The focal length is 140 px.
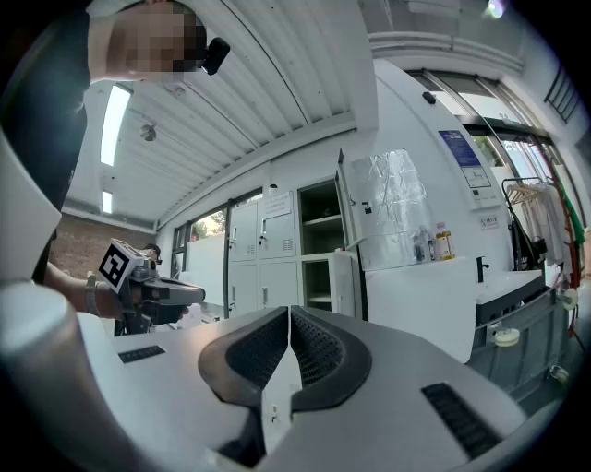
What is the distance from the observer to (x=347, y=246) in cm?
65.2

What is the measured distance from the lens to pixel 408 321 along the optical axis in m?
0.43

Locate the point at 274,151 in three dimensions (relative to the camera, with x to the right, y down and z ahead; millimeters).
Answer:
(-237, -1056, 1561)

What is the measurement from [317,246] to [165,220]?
4.21 metres

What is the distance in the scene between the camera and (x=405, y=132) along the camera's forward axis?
0.99 meters

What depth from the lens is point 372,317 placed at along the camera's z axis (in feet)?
1.67

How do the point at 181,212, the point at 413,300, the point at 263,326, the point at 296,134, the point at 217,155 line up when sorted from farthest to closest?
the point at 181,212
the point at 217,155
the point at 296,134
the point at 413,300
the point at 263,326

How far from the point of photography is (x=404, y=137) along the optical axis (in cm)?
98.9

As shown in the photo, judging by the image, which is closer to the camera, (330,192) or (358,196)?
(358,196)

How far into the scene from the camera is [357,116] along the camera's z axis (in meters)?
1.04

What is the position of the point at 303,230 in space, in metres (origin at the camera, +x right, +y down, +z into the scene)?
(0.056, -0.035, 0.828)

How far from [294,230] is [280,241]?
11.1cm

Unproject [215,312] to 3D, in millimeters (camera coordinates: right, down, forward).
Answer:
(-1447, 1394, 2205)

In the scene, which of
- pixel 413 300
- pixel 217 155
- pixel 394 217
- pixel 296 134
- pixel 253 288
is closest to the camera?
pixel 413 300

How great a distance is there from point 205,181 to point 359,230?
2.67 meters

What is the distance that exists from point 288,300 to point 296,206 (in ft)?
1.82

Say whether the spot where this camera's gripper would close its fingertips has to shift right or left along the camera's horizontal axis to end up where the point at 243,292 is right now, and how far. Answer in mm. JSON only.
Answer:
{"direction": "left", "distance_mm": 343}

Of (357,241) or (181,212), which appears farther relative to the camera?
(181,212)

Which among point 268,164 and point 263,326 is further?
point 268,164

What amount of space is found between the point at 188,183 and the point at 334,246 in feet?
8.89

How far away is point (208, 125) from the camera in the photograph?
1.21m

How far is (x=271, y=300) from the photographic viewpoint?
2.592ft

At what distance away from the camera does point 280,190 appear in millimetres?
939

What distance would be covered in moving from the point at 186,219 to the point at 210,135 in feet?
8.05

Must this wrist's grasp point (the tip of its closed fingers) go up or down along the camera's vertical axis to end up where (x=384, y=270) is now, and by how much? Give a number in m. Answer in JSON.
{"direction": "down", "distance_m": 0.091}

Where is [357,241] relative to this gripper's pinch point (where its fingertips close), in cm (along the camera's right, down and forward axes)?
(24.1, -3.4, 37.9)

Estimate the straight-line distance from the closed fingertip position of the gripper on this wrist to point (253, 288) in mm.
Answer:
850
